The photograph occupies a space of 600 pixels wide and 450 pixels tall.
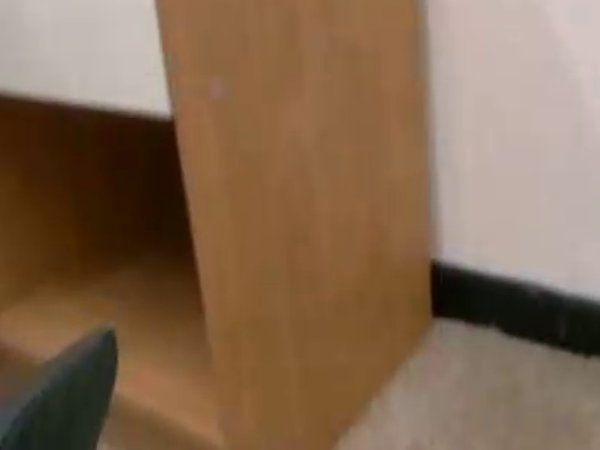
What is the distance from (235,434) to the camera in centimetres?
58.0

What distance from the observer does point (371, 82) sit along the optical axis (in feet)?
2.221

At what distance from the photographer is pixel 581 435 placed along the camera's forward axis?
63.5 cm

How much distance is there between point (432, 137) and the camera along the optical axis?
77.2 centimetres

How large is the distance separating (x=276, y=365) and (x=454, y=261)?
0.276 metres

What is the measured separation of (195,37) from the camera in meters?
0.512

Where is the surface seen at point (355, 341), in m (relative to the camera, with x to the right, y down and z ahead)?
(0.053, 0.083, 0.693)

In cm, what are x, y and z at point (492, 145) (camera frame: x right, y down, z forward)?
(19.5, -6.1, 73.3)

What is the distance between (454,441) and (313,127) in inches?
9.79

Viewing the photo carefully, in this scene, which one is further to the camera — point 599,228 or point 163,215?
point 163,215

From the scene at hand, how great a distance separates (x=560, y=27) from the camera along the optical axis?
2.155 feet

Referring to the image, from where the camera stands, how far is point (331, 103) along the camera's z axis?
633 millimetres

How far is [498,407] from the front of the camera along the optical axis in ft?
2.242

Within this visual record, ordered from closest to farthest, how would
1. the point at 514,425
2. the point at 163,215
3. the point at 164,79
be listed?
the point at 164,79 → the point at 514,425 → the point at 163,215

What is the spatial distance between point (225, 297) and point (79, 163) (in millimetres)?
394

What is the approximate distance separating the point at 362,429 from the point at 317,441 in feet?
0.177

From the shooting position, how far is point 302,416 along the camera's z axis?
642mm

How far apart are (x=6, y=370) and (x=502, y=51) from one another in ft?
1.900

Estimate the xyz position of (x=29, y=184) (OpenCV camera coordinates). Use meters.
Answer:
(-0.299, -0.034, 0.838)

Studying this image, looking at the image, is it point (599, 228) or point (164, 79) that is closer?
point (164, 79)

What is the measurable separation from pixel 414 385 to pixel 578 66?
27.9 centimetres

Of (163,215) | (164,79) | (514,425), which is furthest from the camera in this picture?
(163,215)
